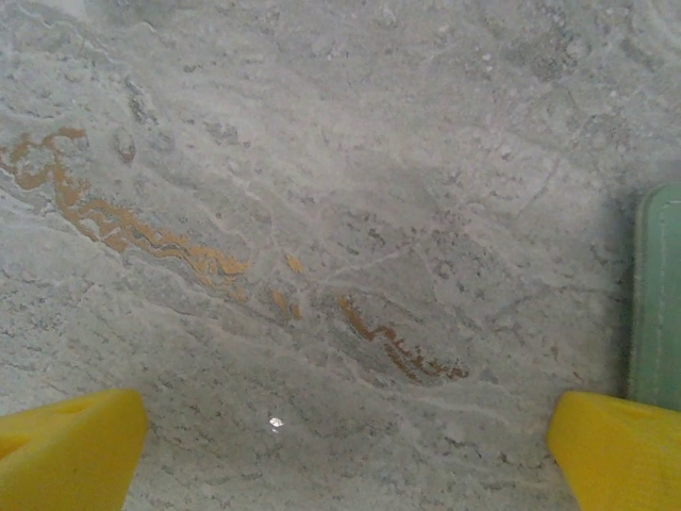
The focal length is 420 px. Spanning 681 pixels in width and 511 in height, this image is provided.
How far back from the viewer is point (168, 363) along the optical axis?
0.325 ft

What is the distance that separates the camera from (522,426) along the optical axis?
0.301ft

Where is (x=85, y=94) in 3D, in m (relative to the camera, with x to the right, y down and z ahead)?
(-0.060, -0.037, 0.095)

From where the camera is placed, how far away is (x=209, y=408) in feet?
0.33

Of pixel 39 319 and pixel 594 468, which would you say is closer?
pixel 594 468

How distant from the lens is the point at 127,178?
3.78 inches

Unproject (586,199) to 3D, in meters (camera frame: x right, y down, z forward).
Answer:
(0.050, -0.012, 0.086)

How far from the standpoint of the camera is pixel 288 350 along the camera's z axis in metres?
0.10

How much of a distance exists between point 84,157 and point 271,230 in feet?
0.16

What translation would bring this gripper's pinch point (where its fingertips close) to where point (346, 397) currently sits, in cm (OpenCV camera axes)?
(-0.1, -0.3, 0.2)

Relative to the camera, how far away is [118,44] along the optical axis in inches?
3.68

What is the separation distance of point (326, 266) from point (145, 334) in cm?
4.7

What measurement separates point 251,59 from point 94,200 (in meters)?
0.05

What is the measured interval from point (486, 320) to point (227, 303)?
0.06 meters

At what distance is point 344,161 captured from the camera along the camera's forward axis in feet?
0.30

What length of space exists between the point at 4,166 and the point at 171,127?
0.142ft

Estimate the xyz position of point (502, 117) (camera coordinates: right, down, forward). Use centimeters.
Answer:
(3.3, -2.9, 8.7)

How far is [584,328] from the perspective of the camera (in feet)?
0.29

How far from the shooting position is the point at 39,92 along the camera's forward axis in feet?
0.32

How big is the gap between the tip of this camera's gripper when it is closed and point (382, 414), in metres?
0.007

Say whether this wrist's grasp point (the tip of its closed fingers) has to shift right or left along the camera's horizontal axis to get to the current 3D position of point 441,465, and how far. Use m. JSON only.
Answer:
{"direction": "right", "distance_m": 0.020}

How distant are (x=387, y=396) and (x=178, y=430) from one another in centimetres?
5.2

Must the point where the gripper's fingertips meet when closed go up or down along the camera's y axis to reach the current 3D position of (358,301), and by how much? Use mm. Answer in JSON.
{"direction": "up", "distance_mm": 25}
